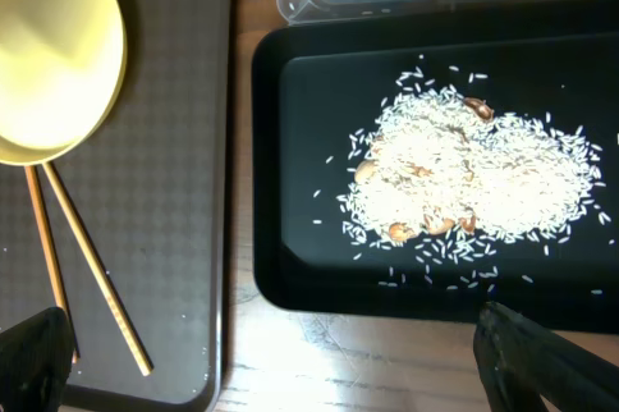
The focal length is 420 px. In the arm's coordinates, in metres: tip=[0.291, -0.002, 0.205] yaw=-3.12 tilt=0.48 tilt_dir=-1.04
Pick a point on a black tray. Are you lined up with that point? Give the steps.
Black tray: pixel (577, 56)
Going straight down, the gripper lands at: (339, 235)
Error right in the image ≈ 0.148 m
Error up in the image ≈ 0.117 m
Image right, in the arm's axes = (cos(yaw), sin(yaw)) = (cos(-3.12), sin(-3.12)) = (-1.000, -0.022)
Image up, in the arm's axes = (-sin(yaw), cos(yaw)) = (0.022, -1.000)
Move = error right × image right + error up × image up = 0.148 × (-1.000, -0.022) + 0.117 × (0.022, -1.000) = (-0.145, -0.120) m
New position = tip + move = (0.291, -0.002) + (-0.145, -0.120) = (0.146, -0.122) m
Distance to move = √((-0.145)² + (-0.120)²) = 0.188 m
Lined up (within 0.02 m)? 0.188 ≥ 0.02, so no
